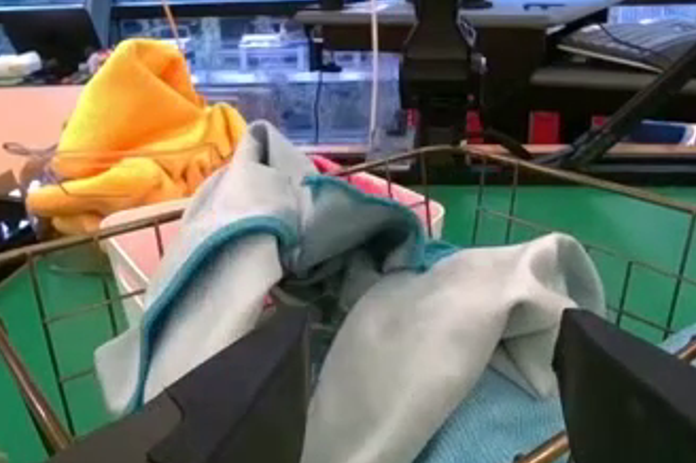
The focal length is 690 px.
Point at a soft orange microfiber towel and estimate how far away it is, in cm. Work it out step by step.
Position in the image: (147, 141)
Edge pixels: (53, 222), (189, 86)
Apparent size = sqrt((189 - 53)**2 + (222 - 86)**2) = 192 px
True size ~ 15.9 cm
Distance from the camera = focal length * true size / apparent size = 690 * 15.9 / 192 = 57.1 cm
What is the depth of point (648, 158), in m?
0.77
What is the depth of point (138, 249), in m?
0.43
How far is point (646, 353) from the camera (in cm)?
8.8
